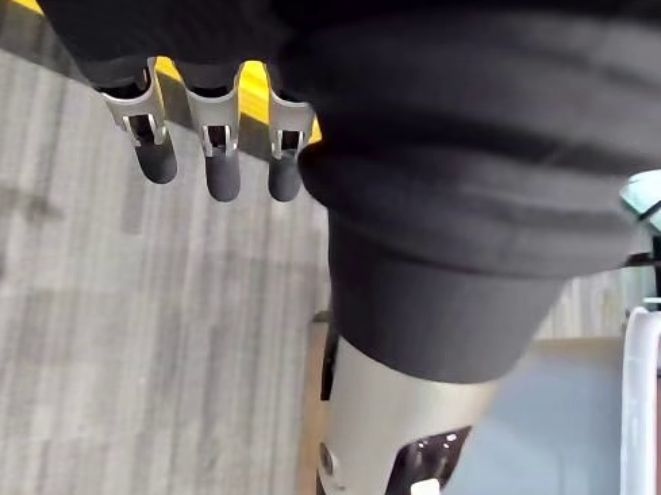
Which is the far one, the spot at (522, 448) or the spot at (141, 53)?
a: the spot at (522, 448)
b: the spot at (141, 53)
a
the camera and the spot at (553, 171) less than 8 cm apart?
a: No
b: Yes
b
What's farther from the viewpoint: the spot at (256, 298) or the spot at (395, 453)?
a: the spot at (395, 453)
b: the spot at (256, 298)
b
Need depth of the spot at (437, 355) from the camera.
a: 8.0 cm
b: 5.0 cm
c: 20.8 cm
d: 12.9 cm
a
What's the depth of the spot at (519, 236) in this frame?
a: 6.6 cm
b: 1.7 cm
c: 12.8 cm
d: 3.4 cm
a
